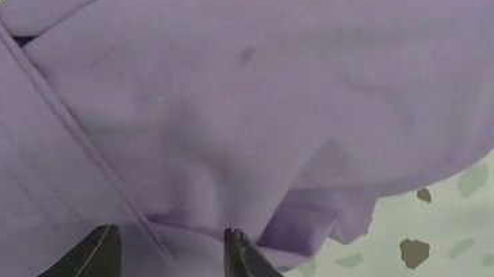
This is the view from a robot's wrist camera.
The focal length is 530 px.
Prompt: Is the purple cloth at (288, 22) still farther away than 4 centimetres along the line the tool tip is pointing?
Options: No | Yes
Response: Yes

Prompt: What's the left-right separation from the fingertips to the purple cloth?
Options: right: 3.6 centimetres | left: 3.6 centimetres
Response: right: 3.6 centimetres

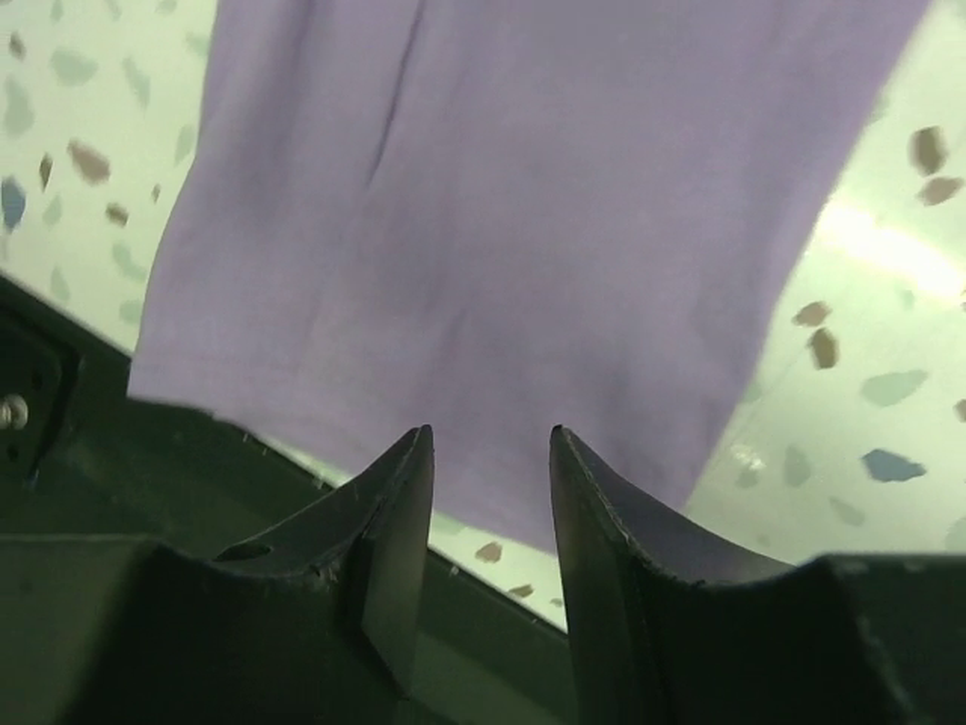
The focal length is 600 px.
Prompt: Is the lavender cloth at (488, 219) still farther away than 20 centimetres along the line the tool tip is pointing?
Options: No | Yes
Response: No

